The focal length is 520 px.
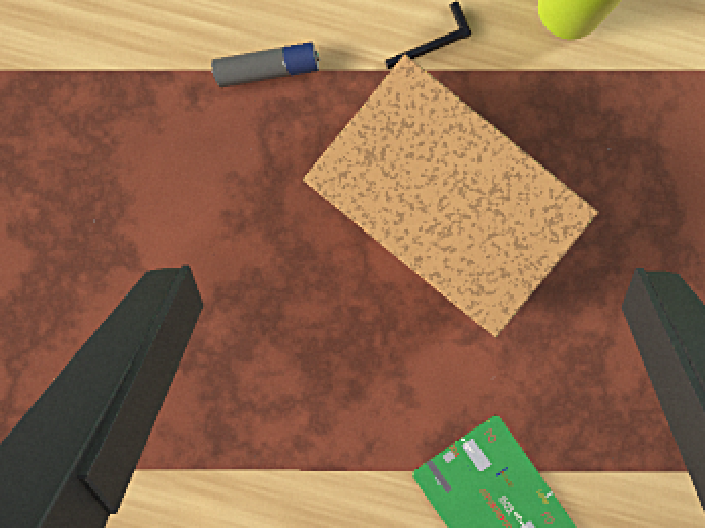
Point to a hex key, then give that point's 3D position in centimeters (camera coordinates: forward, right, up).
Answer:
(439, 41), at (25.2, 4.4, 11.2)

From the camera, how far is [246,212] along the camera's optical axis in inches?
10.83

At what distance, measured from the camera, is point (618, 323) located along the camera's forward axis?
25.6cm

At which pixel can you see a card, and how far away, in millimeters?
(502, 512), 269 millimeters

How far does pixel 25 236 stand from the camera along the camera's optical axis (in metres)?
0.290

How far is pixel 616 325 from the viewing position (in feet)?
0.840

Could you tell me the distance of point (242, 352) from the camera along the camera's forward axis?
0.280m

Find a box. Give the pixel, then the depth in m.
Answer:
(450, 195), 0.202 m

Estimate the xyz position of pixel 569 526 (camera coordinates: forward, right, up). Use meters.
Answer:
(0.265, 0.111, -0.134)

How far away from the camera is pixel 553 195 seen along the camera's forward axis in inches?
7.74

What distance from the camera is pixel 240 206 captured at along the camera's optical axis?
0.903 ft

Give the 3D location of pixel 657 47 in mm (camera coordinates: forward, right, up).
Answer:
(245, 155, 110)

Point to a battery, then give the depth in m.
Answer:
[265, 63], 0.254 m

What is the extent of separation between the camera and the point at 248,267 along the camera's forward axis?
277 millimetres
